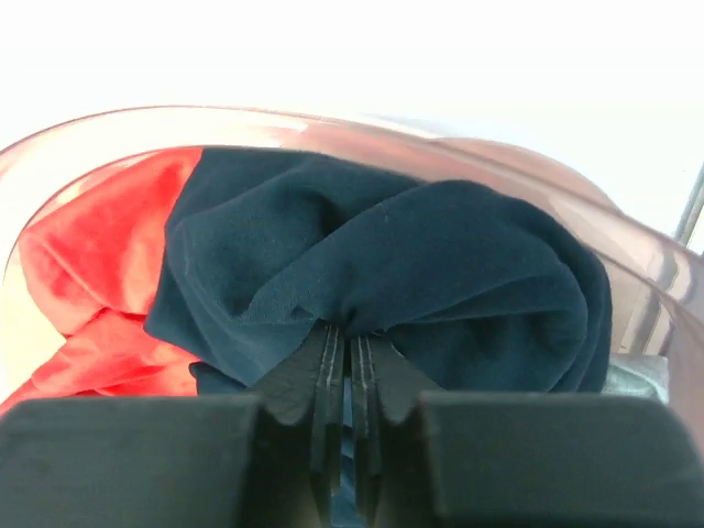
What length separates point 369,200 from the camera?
0.156 meters

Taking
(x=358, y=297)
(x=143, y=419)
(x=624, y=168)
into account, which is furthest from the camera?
(x=624, y=168)

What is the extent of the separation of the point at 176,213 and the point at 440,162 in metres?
0.126

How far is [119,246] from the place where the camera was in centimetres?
19.7

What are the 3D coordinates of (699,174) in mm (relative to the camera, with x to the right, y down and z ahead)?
(178, -45, 218)

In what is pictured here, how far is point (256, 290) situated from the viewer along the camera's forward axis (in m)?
0.148

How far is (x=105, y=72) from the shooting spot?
9.25 inches

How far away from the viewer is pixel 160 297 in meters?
0.205

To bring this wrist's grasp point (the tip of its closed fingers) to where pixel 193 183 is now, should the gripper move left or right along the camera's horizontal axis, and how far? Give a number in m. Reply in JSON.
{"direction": "left", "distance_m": 0.063}

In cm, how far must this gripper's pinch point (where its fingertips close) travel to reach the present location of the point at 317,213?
3.7

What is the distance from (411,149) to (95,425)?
20.0 cm

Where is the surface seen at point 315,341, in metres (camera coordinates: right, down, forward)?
(-0.009, 0.020, 0.112)

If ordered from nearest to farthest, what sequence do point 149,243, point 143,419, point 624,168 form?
point 143,419, point 149,243, point 624,168

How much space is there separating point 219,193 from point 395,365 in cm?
11.1

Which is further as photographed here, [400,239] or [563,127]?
[563,127]

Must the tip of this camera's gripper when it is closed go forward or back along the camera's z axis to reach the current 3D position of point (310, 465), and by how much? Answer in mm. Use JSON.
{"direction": "back", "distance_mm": 95}

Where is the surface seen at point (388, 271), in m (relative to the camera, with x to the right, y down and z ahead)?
(0.012, 0.003, 0.132)

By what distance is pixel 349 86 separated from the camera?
0.719ft

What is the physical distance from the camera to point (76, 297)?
0.704 feet

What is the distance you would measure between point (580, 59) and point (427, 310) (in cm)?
15.4

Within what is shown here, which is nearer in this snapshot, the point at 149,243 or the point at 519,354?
the point at 519,354

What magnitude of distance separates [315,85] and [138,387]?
0.707ft

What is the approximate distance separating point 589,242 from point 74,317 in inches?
11.01

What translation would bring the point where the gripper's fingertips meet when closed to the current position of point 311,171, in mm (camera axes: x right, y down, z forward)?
(-11, -51, 6)

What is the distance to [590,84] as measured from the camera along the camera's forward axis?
0.204m

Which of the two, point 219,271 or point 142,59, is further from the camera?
point 142,59

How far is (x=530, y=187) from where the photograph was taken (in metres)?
0.223
